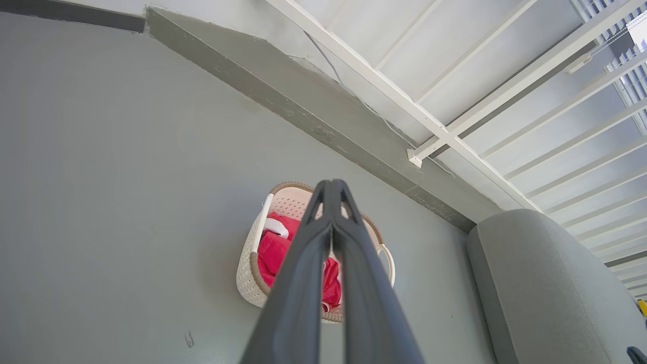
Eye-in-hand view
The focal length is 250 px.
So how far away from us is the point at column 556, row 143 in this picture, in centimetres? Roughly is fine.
102 centimetres
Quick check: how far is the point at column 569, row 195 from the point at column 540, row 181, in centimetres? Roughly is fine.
18 centimetres
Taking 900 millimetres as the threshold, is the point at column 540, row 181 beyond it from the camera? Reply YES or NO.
YES
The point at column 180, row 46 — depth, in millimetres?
662 millimetres
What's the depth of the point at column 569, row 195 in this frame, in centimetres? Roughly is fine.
117 centimetres
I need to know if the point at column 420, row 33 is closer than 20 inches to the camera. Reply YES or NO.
NO
